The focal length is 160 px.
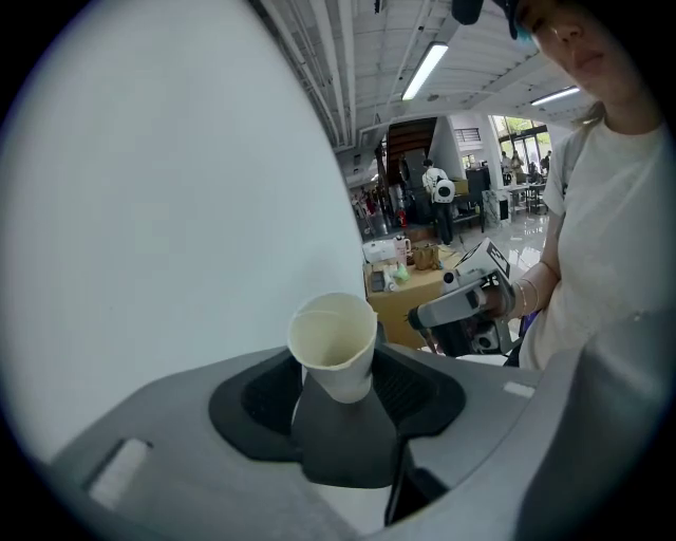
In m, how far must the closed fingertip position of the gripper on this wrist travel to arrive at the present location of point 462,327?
0.171

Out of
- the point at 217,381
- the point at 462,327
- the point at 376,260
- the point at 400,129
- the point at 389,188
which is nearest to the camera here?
the point at 217,381

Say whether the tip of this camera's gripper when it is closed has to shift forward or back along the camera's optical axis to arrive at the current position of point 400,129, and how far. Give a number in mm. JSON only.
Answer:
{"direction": "forward", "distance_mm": 2956}

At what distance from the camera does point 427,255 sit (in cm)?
114.1

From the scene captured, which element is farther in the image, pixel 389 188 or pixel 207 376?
pixel 389 188

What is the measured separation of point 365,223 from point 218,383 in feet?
15.477

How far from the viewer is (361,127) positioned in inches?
105.12

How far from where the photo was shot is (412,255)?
3.894 feet

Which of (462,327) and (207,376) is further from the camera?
(462,327)

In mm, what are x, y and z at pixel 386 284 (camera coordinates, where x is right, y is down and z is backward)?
(359, 102, -1080)

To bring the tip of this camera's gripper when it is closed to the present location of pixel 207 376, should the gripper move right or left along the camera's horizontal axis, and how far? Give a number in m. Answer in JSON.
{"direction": "left", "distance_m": 0.057}

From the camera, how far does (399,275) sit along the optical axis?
3.644 ft

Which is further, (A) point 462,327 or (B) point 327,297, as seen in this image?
(A) point 462,327

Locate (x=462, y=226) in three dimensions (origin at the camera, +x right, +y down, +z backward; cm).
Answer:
(272.1, -92.9, -281.8)

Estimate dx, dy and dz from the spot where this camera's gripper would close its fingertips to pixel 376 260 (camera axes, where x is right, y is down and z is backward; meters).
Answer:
(0.430, -0.154, -1.521)

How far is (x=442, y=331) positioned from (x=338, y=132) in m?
3.506

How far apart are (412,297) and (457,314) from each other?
92.7cm

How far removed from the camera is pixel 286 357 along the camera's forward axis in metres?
0.071

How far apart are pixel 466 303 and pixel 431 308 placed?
0.132 ft

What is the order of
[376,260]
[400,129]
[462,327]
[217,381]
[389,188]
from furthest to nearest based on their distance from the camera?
[389,188] > [400,129] > [376,260] > [462,327] > [217,381]

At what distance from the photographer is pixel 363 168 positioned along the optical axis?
476.5 cm

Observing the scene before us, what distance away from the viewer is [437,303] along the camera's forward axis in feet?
0.543

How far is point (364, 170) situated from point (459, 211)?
11.049 feet

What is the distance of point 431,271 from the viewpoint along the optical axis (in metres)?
1.105

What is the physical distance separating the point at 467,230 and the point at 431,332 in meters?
3.875

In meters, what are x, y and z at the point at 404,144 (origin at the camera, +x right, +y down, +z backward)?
(1.875, -3.402, -3.453)

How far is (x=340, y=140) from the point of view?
283.8cm
